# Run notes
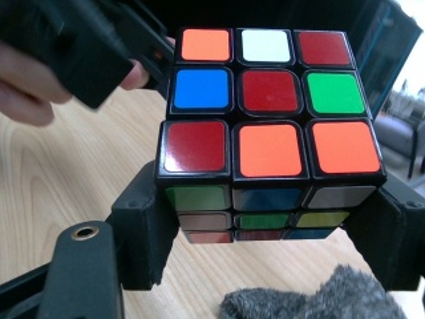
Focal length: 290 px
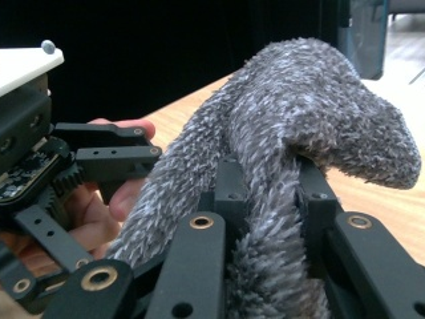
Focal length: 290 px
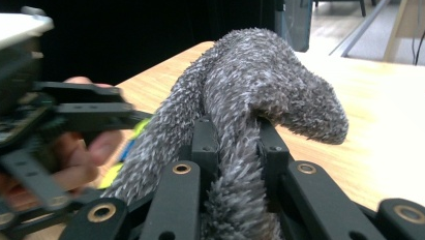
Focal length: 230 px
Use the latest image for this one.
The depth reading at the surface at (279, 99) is 9.2 centimetres.
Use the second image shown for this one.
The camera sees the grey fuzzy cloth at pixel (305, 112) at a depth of 8.7 centimetres.
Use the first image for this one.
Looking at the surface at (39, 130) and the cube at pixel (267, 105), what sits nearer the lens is the cube at pixel (267, 105).
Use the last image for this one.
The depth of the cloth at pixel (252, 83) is 9.1 centimetres.
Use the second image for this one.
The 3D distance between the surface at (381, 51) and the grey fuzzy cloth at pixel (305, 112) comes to 196.7 centimetres.
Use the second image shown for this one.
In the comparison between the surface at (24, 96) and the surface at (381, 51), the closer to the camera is the surface at (24, 96).
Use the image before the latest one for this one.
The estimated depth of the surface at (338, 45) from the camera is 135.6 centimetres.
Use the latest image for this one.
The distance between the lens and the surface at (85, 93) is 16.9 centimetres.
